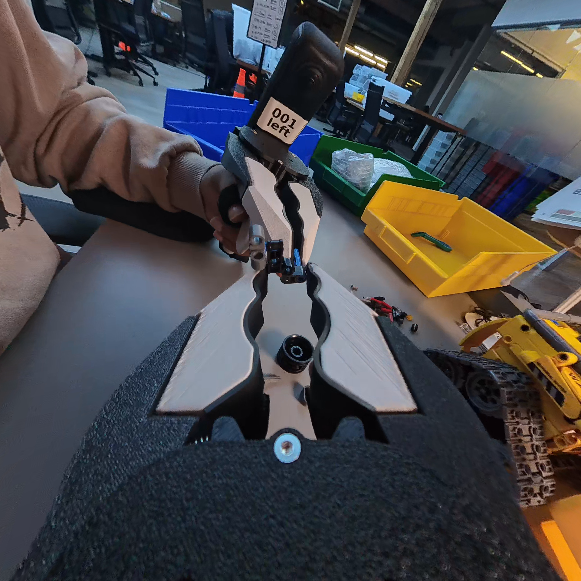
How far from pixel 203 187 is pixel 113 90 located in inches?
158.36

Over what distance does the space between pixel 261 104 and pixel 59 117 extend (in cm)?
22.4

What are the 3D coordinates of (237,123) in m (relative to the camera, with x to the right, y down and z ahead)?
(-0.132, -0.420, 0.612)

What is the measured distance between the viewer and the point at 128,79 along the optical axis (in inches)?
134.57

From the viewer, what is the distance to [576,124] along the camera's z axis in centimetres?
316.0

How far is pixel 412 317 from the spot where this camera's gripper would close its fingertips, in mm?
254

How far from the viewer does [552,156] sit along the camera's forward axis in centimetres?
337.8

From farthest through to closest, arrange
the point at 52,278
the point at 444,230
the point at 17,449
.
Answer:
the point at 444,230, the point at 52,278, the point at 17,449

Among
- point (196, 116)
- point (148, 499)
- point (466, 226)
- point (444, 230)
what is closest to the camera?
point (148, 499)

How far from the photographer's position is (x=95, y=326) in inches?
7.85

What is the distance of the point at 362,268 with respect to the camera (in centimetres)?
39.8

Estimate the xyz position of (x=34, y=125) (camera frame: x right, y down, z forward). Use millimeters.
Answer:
(-257, -166, 244)

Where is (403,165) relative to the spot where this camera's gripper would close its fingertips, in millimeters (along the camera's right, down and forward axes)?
(312, -333, 523)

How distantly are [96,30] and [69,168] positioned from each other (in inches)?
239.98

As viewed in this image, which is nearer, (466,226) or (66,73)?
(66,73)

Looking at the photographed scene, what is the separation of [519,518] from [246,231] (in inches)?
7.44

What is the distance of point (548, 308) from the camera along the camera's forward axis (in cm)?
227.3

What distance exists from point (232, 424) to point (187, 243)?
0.291 metres

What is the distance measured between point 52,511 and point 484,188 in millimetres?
5720

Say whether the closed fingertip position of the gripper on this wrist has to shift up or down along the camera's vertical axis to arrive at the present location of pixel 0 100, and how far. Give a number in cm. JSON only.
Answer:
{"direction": "up", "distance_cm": 15.8}

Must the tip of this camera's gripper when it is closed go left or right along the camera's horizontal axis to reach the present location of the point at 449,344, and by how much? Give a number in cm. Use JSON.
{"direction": "right", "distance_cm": 21.3}

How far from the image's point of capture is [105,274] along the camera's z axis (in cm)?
23.8

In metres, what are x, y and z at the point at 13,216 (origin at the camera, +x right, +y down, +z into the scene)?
(-0.220, -0.059, 0.194)

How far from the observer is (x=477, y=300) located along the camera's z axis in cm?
43.8

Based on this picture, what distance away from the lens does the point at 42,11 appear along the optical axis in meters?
2.086

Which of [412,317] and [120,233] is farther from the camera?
[412,317]

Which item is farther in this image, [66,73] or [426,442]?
[66,73]
